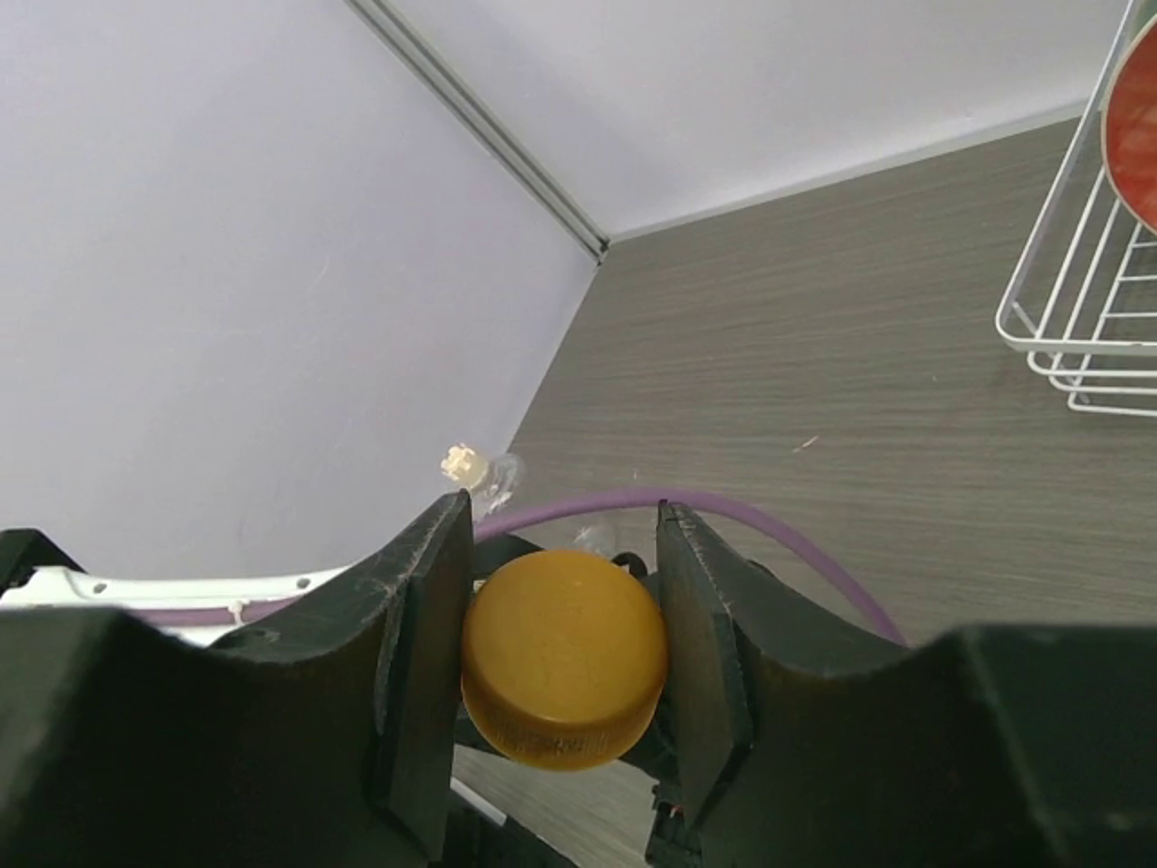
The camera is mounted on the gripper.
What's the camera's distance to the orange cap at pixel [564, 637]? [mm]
121 millimeters
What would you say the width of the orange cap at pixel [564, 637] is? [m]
0.035 meters
